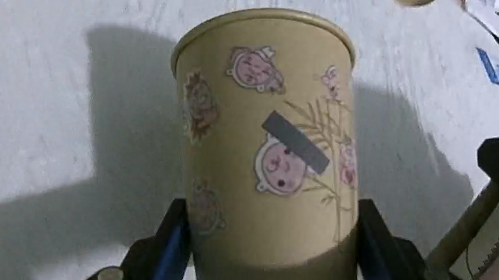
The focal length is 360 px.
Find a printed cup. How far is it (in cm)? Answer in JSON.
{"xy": [263, 79], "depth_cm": 10.6}
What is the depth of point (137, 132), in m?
0.156
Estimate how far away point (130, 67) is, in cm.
16.9
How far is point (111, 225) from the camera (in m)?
0.132
